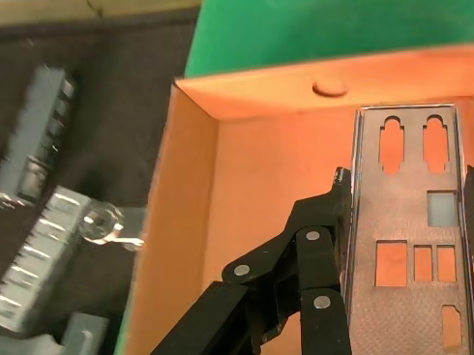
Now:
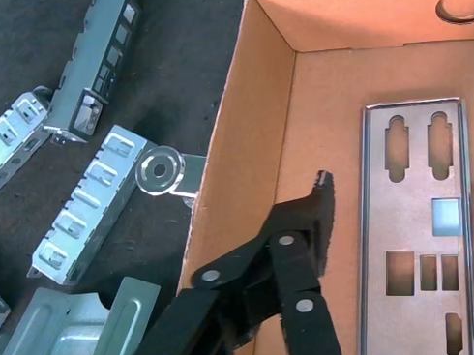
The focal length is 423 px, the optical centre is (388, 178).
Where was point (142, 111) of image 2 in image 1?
[83, 173]
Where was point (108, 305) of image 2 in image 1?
[59, 341]
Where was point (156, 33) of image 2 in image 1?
[92, 104]
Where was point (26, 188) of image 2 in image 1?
out of view
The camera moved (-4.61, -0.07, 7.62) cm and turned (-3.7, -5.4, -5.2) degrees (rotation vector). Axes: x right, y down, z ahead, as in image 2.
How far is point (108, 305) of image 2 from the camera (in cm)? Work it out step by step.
In image 1: (59, 341)
Lens distortion: too large to triangulate
Estimated depth ≈ 29.2 cm
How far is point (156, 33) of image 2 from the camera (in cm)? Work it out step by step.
In image 1: (92, 104)
Lens distortion: small
With the camera's turn undone = (92, 104) rotated by (3.7, 5.4, 5.2) degrees = (153, 57)
Disparity in y = 57 − 33 = 24 px
Pixels from centre = 57 − 178 = -121 px
Depth = (focal length × move down − pixels from centre × move ahead) ÷ disparity = (423 × (-0.07) − (-121) × 7.62) ÷ 24 = (-29.61 − (-922.02)) ÷ 24 = 892.41 ÷ 24 = 37.2 cm
